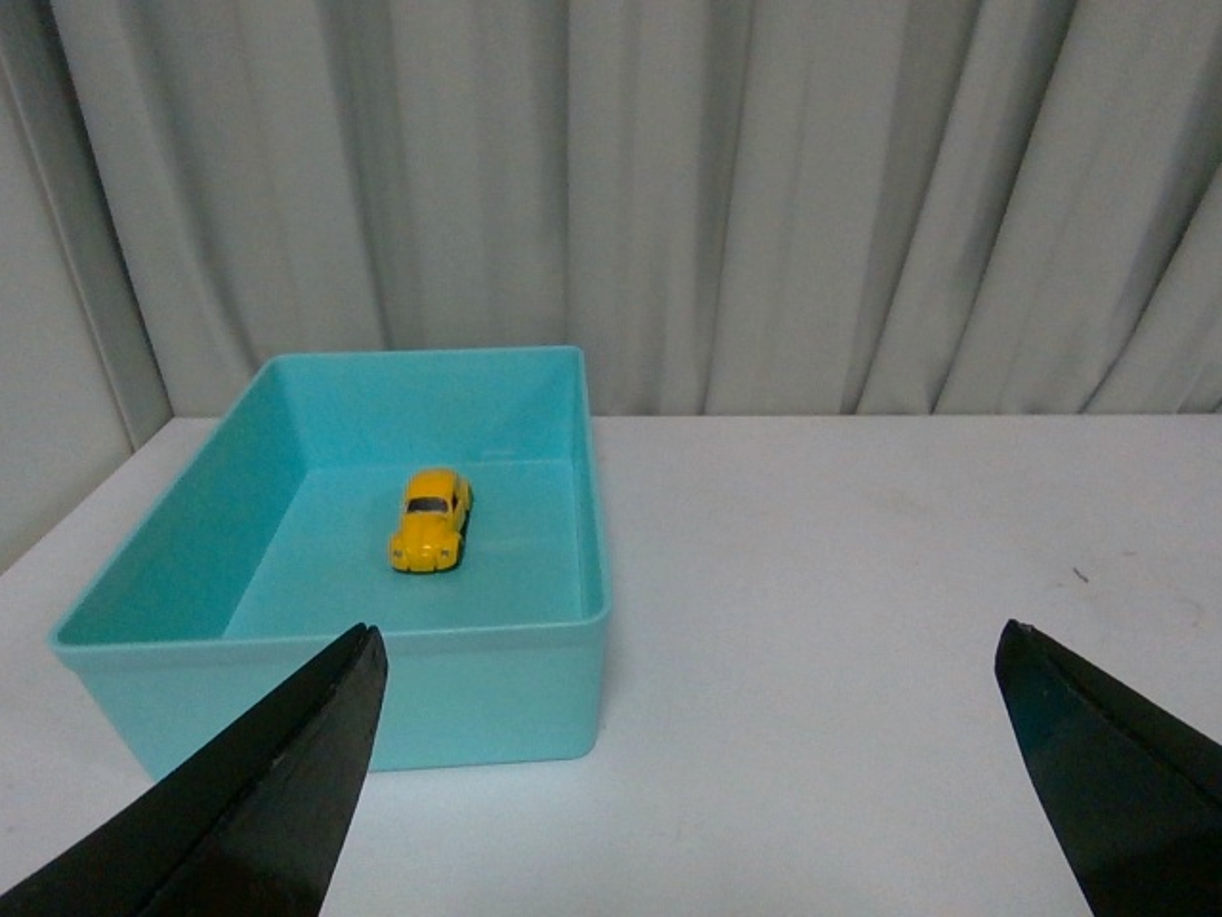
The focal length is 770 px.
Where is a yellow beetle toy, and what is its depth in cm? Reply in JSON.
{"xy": [430, 522], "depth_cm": 49.7}
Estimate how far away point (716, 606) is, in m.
0.490
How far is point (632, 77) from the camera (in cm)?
52.0
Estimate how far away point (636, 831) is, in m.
0.355
